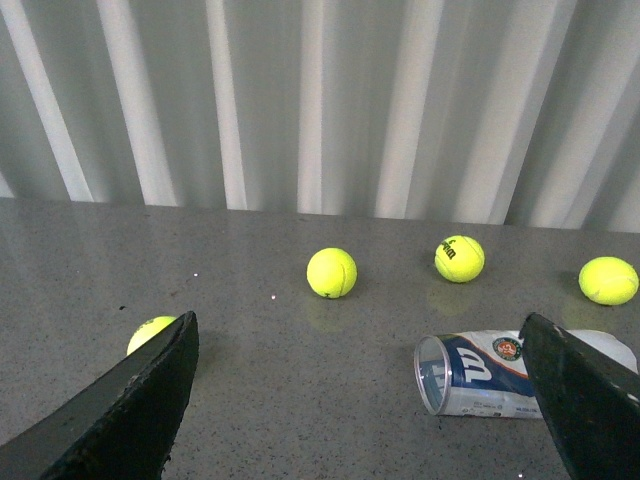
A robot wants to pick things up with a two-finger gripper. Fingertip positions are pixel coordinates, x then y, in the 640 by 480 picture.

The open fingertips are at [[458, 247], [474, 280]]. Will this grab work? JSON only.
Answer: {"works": true}

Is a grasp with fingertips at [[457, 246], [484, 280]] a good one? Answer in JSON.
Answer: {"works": true}

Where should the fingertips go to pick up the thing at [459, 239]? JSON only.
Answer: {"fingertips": [[427, 253], [489, 270]]}

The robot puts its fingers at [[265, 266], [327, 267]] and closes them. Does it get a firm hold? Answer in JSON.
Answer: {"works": false, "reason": "finger_hits_object"}

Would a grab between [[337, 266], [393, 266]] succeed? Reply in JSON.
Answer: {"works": false, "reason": "finger_hits_object"}

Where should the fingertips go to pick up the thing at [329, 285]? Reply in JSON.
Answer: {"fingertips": [[302, 273], [360, 273]]}

